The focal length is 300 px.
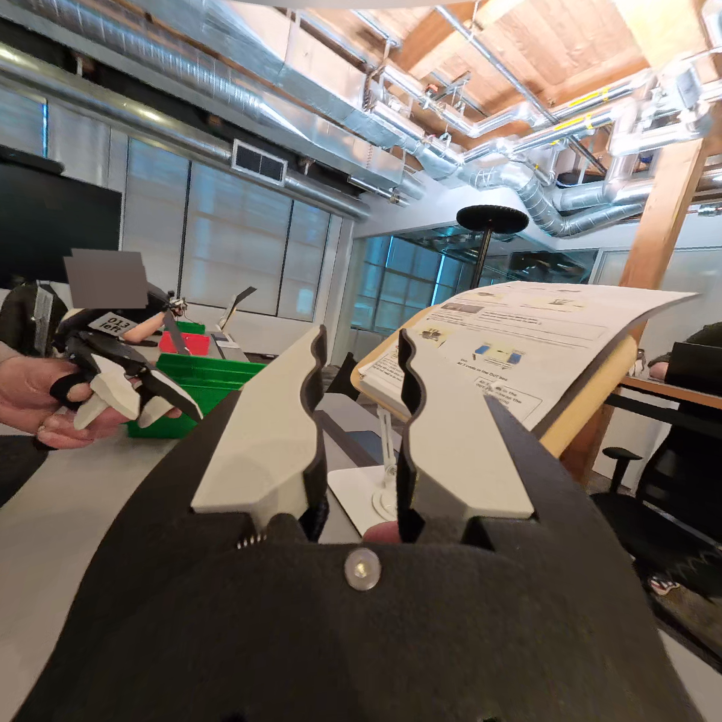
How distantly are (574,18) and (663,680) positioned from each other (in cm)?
349.4

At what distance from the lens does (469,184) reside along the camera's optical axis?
3142 mm

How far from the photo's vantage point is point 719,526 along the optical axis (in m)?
1.316

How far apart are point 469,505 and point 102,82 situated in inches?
214.64

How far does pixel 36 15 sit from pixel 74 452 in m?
3.507

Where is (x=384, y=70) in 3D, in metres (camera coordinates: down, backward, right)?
(-2.253, -2.346, 0.185)

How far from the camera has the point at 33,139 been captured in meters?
3.460

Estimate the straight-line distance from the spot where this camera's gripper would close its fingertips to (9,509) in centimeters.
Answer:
45.0

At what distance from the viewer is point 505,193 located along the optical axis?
10.202ft

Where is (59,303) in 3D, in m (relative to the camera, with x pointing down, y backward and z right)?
(-0.331, -1.751, -1.742)

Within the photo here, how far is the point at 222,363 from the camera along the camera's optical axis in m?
0.701

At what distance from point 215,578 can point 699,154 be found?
3080 mm

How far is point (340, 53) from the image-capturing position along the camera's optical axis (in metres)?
2.775

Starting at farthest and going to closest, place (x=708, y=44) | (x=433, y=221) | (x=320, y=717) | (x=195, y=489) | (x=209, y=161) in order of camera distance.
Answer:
(x=209, y=161), (x=433, y=221), (x=708, y=44), (x=195, y=489), (x=320, y=717)

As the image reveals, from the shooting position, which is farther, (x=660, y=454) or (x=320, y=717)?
(x=660, y=454)

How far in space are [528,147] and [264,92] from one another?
7.854 feet

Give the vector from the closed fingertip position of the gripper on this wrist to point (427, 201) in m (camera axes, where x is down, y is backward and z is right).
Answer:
(-2.058, -3.781, 0.866)

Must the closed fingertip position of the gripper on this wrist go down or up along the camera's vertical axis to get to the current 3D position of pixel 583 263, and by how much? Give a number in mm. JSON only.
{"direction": "up", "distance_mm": 1219}

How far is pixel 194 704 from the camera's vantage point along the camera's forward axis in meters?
0.037

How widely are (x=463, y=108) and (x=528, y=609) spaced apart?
12.759 ft

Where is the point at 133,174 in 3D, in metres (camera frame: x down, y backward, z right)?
(-2.512, -4.084, -3.070)

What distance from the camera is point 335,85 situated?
2.431 meters

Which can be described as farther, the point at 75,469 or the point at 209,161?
the point at 209,161

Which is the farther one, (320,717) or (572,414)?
(572,414)

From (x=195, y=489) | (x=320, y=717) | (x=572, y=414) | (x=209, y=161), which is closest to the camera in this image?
(x=320, y=717)

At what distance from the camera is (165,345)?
204.7 cm

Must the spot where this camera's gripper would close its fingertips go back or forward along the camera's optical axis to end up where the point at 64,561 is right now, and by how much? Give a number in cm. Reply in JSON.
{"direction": "forward", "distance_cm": 13.0}
